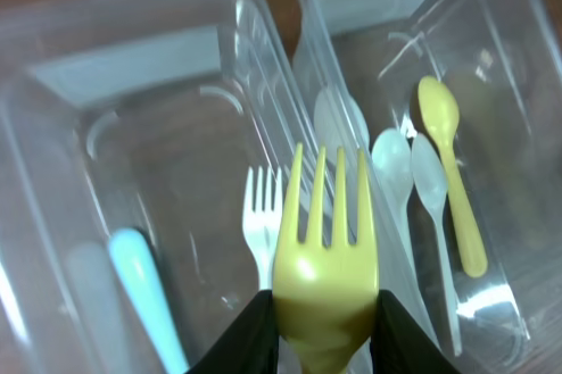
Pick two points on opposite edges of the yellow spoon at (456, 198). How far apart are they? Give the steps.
Real size ≈ 15.9 cm
Edges: (432, 77), (472, 277)
Apparent size = √((472 - 432)² + (277 - 77)²) = 204 px
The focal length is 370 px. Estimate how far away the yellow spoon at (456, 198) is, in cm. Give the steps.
Distance = focal length · real size / apparent size = 370 · 15.9 / 204 = 28.8 cm
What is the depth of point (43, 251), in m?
0.23
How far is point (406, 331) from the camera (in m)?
0.07
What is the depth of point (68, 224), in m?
0.23
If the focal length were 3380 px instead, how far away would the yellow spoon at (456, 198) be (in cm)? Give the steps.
Distance = focal length · real size / apparent size = 3380 · 15.9 / 204 = 263.4 cm
